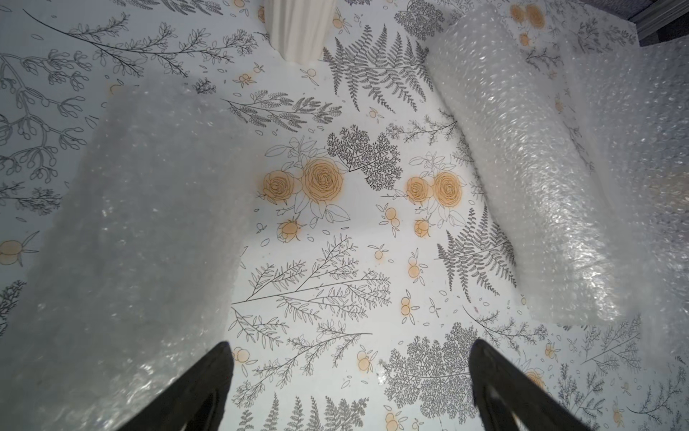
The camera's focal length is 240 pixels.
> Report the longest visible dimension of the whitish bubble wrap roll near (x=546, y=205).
Approximately 30.5 cm
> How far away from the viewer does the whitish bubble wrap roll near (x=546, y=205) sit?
Approximately 23.3 cm
